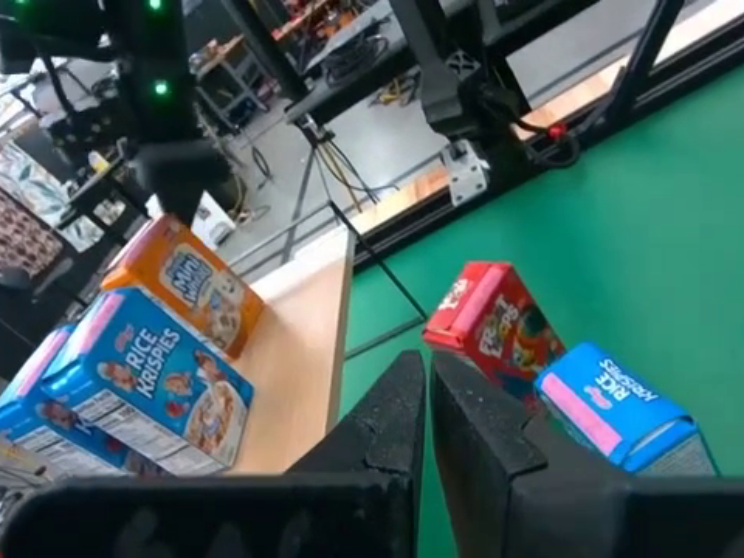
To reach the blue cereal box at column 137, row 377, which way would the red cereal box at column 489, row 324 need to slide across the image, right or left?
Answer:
left
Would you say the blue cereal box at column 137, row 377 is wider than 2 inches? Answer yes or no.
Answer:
yes
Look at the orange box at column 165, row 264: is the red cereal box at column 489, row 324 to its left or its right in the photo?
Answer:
right
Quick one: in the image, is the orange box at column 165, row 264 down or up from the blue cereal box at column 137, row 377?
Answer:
up
